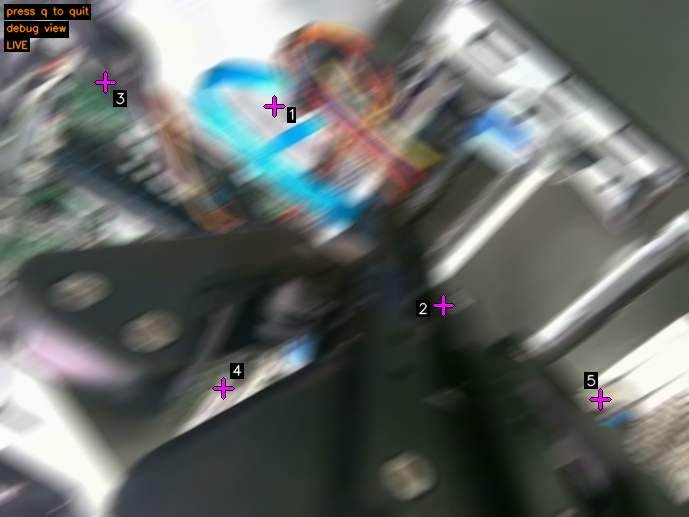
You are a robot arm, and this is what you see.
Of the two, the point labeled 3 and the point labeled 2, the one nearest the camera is the point labeled 2.
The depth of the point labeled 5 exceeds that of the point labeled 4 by 4.0in.
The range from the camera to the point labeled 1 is 11.6in.
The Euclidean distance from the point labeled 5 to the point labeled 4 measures 12.6in.
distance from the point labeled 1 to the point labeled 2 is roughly 8.4in
